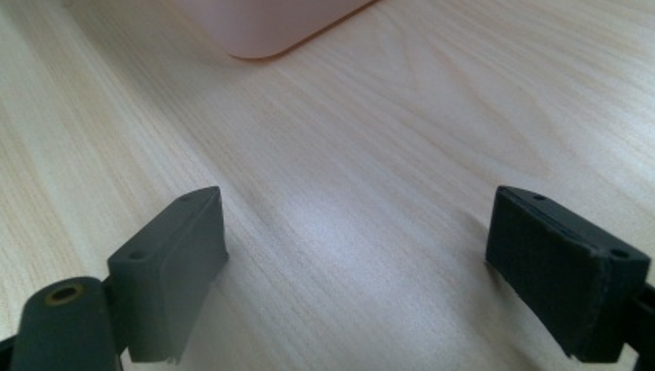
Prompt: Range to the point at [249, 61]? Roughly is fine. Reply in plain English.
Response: Measured from the camera, the point at [249, 61] is 0.15 m away.

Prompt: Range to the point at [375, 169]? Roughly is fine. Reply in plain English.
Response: Measured from the camera, the point at [375, 169] is 0.12 m away.

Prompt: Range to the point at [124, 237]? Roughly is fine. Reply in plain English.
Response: Measured from the camera, the point at [124, 237] is 0.11 m away.

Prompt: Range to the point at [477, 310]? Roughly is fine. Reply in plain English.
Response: Measured from the camera, the point at [477, 310] is 0.10 m away.

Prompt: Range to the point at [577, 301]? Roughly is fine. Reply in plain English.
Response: Measured from the camera, the point at [577, 301] is 0.06 m away.

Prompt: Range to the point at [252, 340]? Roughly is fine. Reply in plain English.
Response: Measured from the camera, the point at [252, 340] is 0.09 m away.

